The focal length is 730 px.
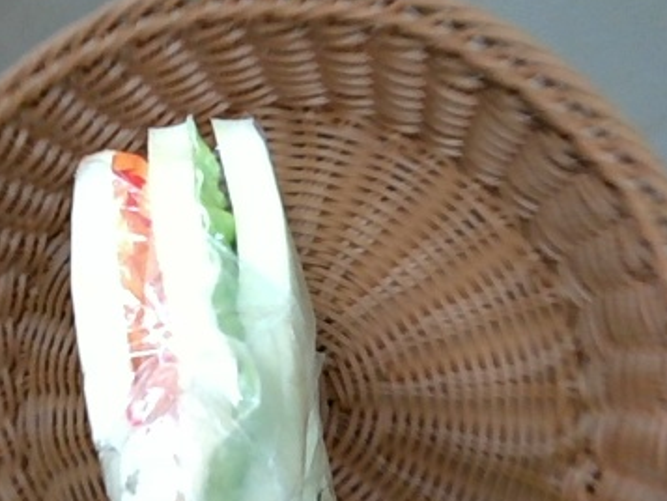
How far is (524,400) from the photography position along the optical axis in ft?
0.89

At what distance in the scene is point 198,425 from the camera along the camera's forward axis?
0.419 feet

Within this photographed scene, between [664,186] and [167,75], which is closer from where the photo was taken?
[664,186]

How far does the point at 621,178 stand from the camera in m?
0.22

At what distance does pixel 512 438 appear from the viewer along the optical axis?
0.27 meters

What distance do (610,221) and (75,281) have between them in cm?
16.6

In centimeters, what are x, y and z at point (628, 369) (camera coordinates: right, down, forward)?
(9.7, 3.9, 24.9)

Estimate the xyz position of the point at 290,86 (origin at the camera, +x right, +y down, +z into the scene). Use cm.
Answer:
(-1.6, -6.0, 26.5)

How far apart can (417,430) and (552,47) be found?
0.501 feet

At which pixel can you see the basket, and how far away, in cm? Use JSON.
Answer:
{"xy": [505, 359], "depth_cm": 27.0}

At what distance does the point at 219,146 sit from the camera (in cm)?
17.5

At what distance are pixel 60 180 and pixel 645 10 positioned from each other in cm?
22.9

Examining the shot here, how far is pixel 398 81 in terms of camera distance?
251mm

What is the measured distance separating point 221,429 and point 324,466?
0.03 metres

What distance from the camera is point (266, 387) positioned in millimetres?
137

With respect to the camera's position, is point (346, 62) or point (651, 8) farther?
point (651, 8)

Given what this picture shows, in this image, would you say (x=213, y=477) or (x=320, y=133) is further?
(x=320, y=133)

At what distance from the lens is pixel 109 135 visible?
266 mm
